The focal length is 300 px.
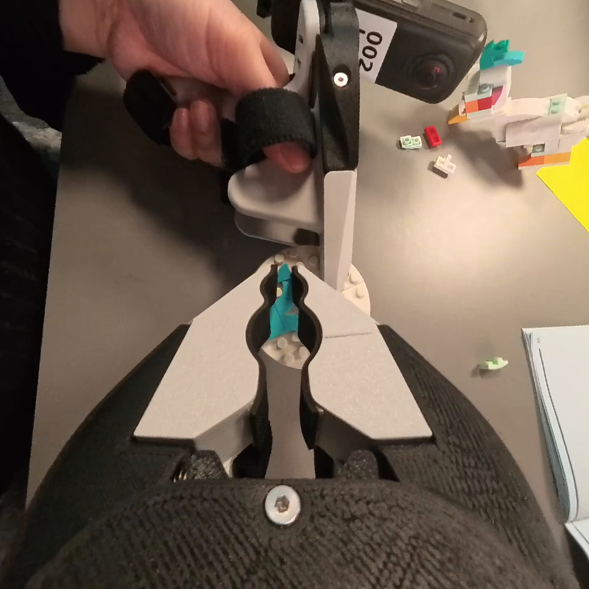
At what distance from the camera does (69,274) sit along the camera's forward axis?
6.65 inches

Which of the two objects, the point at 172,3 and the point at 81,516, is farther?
the point at 172,3

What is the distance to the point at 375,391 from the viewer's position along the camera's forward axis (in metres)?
0.075

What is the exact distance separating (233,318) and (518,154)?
0.300 m

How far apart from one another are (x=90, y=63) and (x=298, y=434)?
0.826 ft

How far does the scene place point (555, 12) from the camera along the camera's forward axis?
1.045 feet

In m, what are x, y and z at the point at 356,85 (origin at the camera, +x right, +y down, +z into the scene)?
(0.026, -0.088, 0.128)

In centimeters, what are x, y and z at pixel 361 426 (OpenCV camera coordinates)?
(1.4, 2.9, 6.7)

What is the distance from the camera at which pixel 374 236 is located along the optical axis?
21.9 centimetres

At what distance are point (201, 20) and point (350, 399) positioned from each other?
155mm

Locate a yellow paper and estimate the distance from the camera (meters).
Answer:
[588, 192], 0.276 meters

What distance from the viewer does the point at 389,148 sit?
238mm

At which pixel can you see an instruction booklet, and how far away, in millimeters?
[588,422], 220 millimeters

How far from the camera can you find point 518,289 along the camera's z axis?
0.780ft

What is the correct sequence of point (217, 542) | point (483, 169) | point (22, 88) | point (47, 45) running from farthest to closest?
1. point (483, 169)
2. point (22, 88)
3. point (47, 45)
4. point (217, 542)

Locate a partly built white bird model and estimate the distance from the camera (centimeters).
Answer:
(534, 117), 22.9 centimeters

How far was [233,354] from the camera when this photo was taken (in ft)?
0.277

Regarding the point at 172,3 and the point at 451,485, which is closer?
the point at 451,485

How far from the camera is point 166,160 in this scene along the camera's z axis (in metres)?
0.196

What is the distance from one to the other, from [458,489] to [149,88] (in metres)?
0.191
